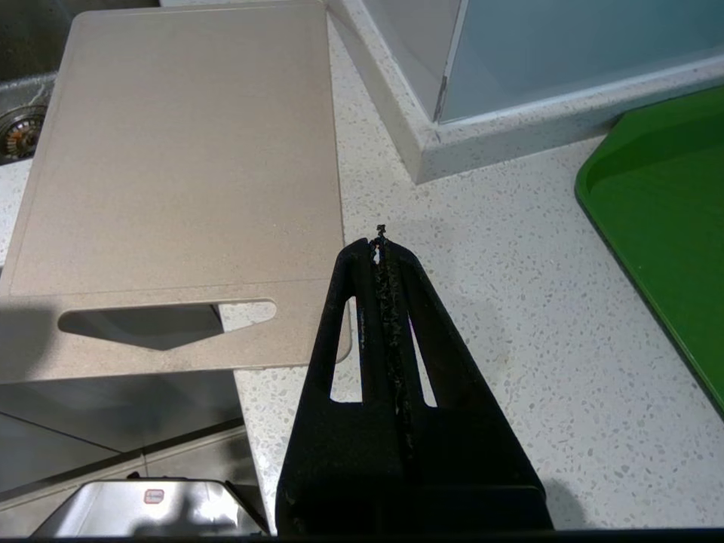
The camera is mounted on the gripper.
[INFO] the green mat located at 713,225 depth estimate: 37.8 centimetres
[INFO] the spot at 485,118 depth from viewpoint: 36.7 centimetres
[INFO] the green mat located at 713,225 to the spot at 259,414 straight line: 35.7 centimetres
